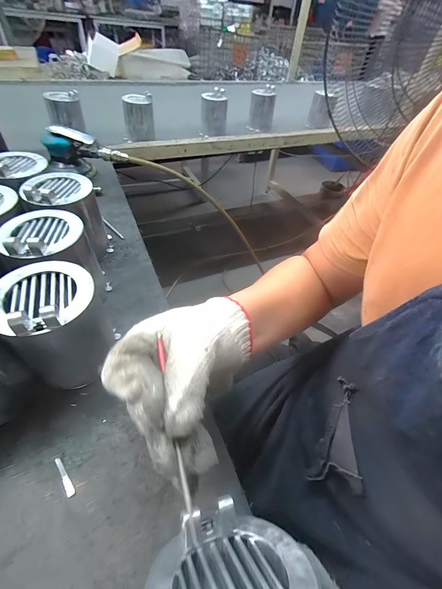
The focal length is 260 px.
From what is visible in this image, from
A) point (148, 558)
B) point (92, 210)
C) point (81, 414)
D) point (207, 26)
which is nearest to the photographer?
point (148, 558)

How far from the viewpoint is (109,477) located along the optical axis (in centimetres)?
24.2

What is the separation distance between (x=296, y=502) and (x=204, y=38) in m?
2.468

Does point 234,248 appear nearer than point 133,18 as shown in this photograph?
Yes

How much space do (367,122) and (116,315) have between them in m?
1.138

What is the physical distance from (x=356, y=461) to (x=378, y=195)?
0.294m

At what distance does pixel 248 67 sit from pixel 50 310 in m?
1.999

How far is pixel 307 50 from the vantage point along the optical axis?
183.9 cm

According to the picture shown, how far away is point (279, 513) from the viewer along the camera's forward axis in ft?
1.148

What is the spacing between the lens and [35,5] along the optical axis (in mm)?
1435

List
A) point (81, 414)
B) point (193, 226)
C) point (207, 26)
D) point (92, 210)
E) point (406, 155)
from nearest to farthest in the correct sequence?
point (406, 155)
point (81, 414)
point (92, 210)
point (193, 226)
point (207, 26)

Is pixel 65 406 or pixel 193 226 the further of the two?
pixel 193 226

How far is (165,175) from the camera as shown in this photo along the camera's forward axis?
1.730m

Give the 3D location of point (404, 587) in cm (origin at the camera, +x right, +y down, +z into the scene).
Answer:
(19.3, 30.7, 27.6)

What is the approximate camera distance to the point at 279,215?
1761mm

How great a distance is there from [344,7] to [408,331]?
0.777 metres

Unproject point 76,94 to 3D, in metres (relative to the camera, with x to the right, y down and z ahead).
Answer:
(-0.357, -0.495, 0.652)

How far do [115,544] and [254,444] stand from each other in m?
0.252

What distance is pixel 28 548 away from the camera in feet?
0.680

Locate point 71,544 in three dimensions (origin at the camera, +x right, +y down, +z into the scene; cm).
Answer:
(-12.0, 20.1, 21.2)

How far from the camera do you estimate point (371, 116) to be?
968mm

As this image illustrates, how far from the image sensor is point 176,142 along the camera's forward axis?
77.3 cm
